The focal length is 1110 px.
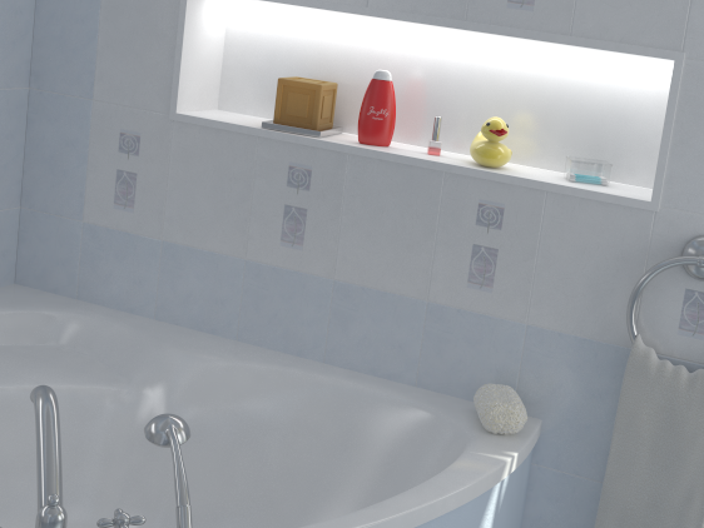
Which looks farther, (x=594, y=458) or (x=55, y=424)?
(x=594, y=458)

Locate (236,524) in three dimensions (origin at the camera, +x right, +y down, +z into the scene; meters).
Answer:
(-0.27, 0.62, 2.73)

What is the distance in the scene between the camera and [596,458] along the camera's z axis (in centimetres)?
258

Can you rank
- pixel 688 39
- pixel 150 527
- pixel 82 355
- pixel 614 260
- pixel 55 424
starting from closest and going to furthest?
1. pixel 55 424
2. pixel 688 39
3. pixel 614 260
4. pixel 150 527
5. pixel 82 355

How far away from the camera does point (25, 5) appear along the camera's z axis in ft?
9.87

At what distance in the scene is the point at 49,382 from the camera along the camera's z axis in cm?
277

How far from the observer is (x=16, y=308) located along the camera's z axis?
3.03 m

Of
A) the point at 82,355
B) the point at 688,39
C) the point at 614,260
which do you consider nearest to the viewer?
the point at 688,39

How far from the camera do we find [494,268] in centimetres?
261

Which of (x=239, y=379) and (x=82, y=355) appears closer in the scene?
(x=239, y=379)

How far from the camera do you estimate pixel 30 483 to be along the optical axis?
8.95 feet

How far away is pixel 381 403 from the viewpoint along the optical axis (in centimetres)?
270

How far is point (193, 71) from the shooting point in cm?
293

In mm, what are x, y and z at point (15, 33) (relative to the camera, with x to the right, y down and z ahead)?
(-886, -613, 3000)

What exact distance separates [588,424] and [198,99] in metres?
1.32

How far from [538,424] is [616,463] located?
8.0 inches

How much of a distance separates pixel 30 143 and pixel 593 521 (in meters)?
1.79

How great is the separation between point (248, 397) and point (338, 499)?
332 mm

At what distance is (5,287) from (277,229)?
85cm

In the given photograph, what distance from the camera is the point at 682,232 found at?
2407 millimetres

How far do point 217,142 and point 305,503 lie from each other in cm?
93

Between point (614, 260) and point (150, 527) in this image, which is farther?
point (150, 527)

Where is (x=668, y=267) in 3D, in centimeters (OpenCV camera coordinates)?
(69, 1, 239)
